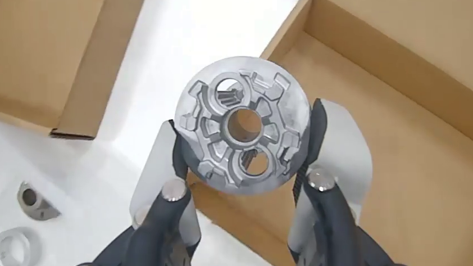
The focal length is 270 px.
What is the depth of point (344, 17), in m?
0.25
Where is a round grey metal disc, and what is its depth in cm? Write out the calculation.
Position in the image: (249, 162)
Edge pixels: (237, 193), (245, 57)
Span in the image = sqrt((245 - 237)^2 + (193 - 57)^2) = 136 px
True span ≈ 5.7 cm
Distance from the camera = focal length * true span / span in the image = 270 * 5.7 / 136 = 11.3 cm
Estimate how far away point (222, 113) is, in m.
0.11
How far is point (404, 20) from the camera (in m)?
0.23
